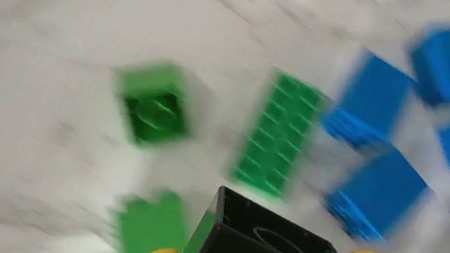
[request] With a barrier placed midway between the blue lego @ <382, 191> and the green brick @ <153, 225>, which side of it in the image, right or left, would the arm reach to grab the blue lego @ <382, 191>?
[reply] Right
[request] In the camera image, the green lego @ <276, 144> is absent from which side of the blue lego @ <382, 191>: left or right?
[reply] Right
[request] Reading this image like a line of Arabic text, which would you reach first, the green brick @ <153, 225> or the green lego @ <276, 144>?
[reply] The green lego
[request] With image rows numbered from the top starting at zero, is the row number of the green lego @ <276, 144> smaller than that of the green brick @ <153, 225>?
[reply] Yes
